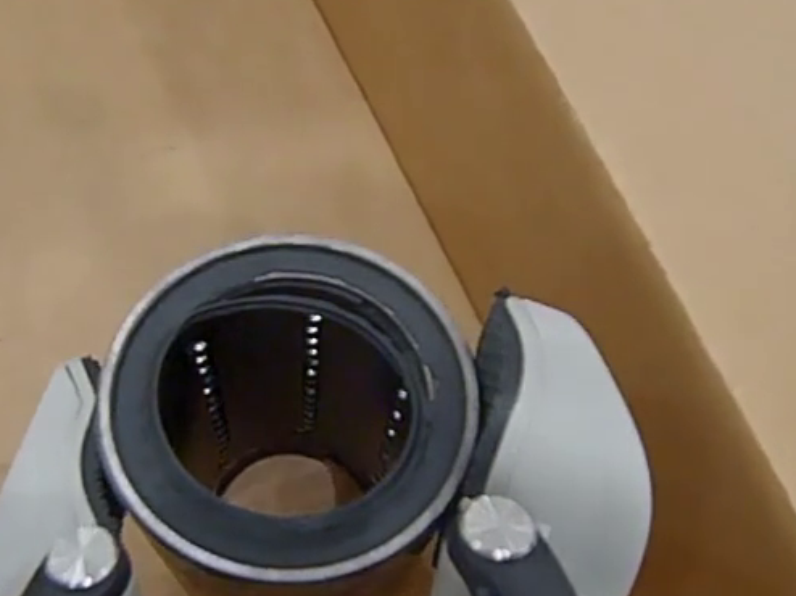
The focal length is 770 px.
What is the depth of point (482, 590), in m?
0.084
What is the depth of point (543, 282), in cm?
15.4
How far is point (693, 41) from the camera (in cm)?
14.5
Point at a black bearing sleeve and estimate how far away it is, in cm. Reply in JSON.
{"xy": [297, 548], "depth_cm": 9.8}
